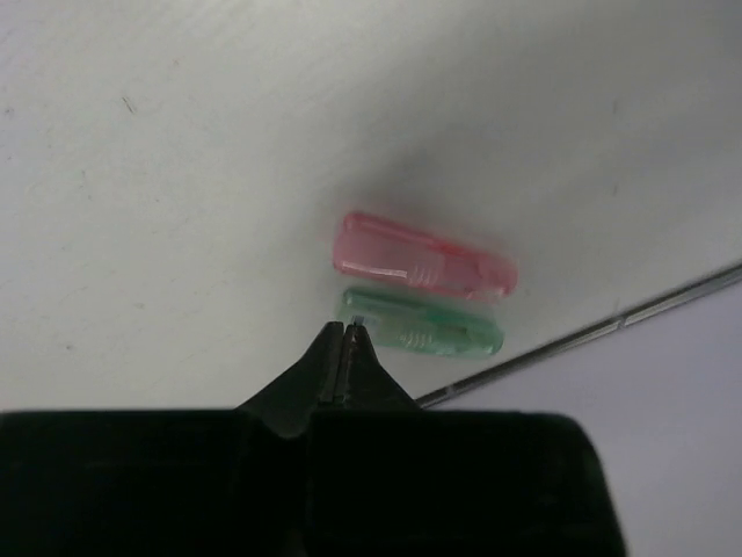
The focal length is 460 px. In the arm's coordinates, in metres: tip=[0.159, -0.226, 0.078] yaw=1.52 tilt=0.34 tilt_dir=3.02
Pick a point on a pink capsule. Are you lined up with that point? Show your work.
Pink capsule: at (377, 248)
Where the gripper would land: (347, 253)
Gap right in the picture: about 0.013 m
Gap up in the picture: about 0.003 m
Picture right, in the arm's axes = (cos(yaw), sin(yaw)) = (cos(1.52), sin(1.52)) = (0.051, 0.999)
Picture up, in the arm's axes = (-sin(yaw), cos(yaw)) = (-0.999, 0.051)
Move = gap right * picture right + gap up * picture up = 0.013 * (0.051, 0.999) + 0.003 * (-0.999, 0.051) = (-0.002, 0.013) m
New position = tip + move = (0.159, -0.226) + (-0.002, 0.013) = (0.157, -0.213) m
Distance to move = sqrt((-0.002)^2 + 0.013^2) = 0.013 m
Lined up (within 0.02 m)? 0.013 < 0.02, so yes
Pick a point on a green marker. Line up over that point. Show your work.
Green marker: at (398, 322)
Where the gripper would land: (347, 253)
Gap right in the picture: about 0.023 m
Gap up in the picture: about -0.036 m
Picture right, in the arm's axes = (cos(yaw), sin(yaw)) = (cos(1.52), sin(1.52)) = (0.051, 0.999)
Picture up, in the arm's axes = (-sin(yaw), cos(yaw)) = (-0.999, 0.051)
Move = gap right * picture right + gap up * picture up = 0.023 * (0.051, 0.999) + (-0.036) * (-0.999, 0.051) = (0.037, 0.021) m
New position = tip + move = (0.159, -0.226) + (0.037, 0.021) = (0.196, -0.205) m
Distance to move = sqrt(0.037^2 + 0.021^2) = 0.043 m
Lined up before moving (within 0.02 m)? 0.043 >= 0.02, so no
